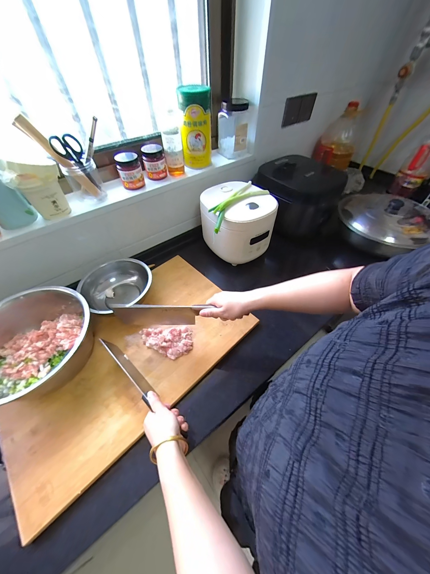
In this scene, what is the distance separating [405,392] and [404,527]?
3.05 inches

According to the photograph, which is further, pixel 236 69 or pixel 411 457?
pixel 236 69

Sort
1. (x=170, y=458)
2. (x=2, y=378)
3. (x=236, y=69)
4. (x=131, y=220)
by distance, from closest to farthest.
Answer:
1. (x=170, y=458)
2. (x=2, y=378)
3. (x=131, y=220)
4. (x=236, y=69)

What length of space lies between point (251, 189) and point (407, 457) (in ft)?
2.268

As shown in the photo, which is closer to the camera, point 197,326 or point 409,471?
point 409,471

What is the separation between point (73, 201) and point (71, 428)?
1.894 feet

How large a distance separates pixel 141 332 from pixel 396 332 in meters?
0.529

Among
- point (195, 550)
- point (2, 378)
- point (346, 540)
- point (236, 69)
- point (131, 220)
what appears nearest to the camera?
point (346, 540)

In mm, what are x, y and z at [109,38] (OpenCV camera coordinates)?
(-335, -788, 661)

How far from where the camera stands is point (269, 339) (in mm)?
574

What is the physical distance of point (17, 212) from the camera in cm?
52.1

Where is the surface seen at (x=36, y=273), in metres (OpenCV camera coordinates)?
(-0.596, -0.043, 0.693)

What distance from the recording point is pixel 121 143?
652mm

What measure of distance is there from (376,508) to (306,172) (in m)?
0.839

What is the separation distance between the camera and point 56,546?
349 mm

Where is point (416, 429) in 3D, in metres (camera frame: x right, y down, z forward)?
(0.142, 0.101, 0.147)

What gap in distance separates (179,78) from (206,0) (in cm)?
18.6

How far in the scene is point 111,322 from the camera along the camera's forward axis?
23.52 inches

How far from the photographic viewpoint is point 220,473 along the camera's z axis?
3.016ft

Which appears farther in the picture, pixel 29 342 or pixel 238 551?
pixel 29 342

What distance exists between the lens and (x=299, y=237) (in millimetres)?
857

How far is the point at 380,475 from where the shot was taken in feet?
0.455

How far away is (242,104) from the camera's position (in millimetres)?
719
